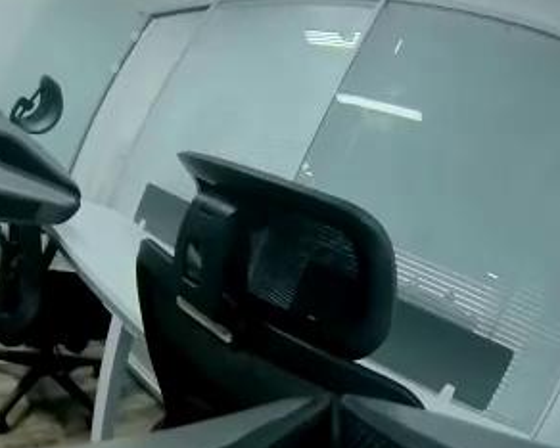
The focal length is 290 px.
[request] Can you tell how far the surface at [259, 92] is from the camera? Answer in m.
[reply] 1.508 m
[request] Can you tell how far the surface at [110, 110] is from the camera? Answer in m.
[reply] 2.336 m
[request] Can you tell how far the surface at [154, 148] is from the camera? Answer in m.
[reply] 1.823 m
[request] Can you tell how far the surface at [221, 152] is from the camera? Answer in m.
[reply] 1.528 m
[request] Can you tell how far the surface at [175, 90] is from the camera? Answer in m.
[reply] 1.879 m
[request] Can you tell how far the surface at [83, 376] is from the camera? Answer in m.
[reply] 1.313 m
